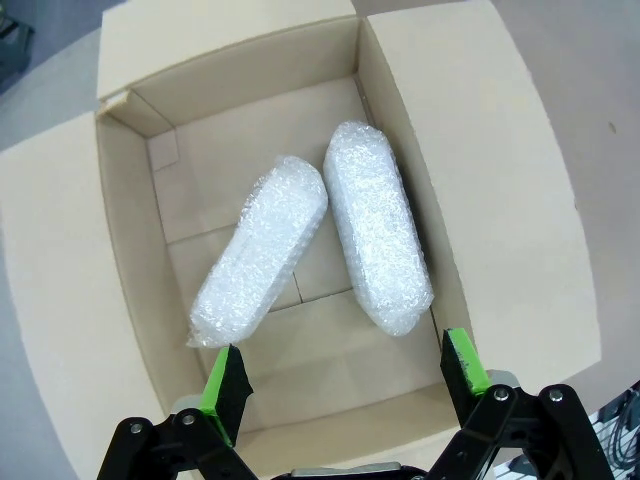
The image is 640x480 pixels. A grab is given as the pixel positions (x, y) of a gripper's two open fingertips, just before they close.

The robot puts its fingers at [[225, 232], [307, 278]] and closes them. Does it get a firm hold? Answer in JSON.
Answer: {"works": true}

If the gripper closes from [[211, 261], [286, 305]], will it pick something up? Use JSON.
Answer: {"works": true}

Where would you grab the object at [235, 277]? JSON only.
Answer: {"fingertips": [[222, 243], [298, 287]]}

